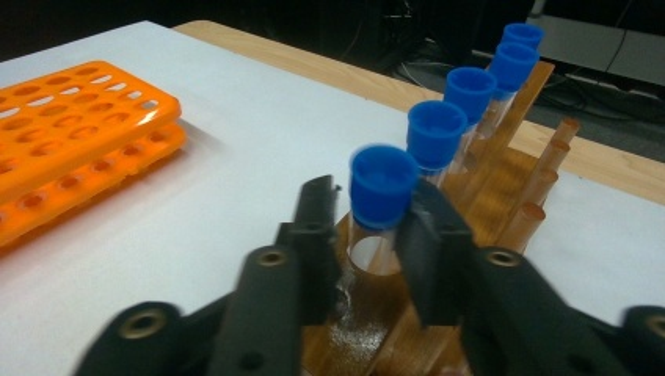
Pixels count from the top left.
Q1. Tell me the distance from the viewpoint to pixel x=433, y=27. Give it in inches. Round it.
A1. 73

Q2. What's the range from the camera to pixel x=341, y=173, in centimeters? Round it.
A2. 27

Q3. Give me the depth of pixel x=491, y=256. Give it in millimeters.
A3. 70

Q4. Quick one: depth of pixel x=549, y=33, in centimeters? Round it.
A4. 132

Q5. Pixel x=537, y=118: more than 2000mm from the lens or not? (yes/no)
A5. No.

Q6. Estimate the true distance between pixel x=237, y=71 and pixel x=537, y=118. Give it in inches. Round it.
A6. 58

